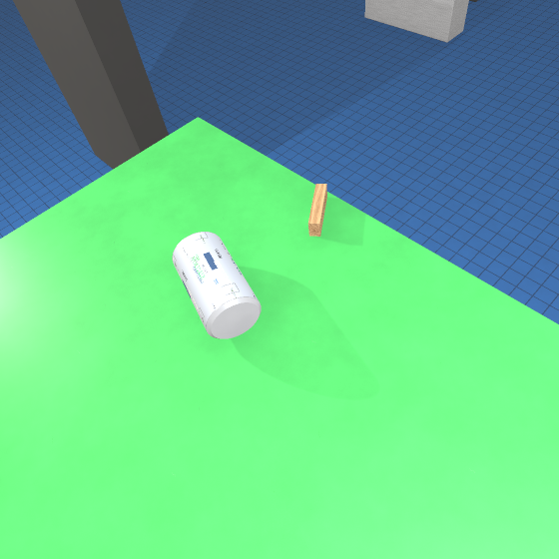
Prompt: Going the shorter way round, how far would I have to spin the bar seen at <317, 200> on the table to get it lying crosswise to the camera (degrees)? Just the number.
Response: 80

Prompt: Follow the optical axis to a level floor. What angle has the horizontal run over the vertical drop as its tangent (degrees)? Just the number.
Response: 38

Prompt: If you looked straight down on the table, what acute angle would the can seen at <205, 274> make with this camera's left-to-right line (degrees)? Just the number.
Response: 63

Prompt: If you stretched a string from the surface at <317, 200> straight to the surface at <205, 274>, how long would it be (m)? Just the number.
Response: 0.200

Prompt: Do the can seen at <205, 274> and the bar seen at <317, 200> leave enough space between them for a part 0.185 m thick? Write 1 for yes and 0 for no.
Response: 0

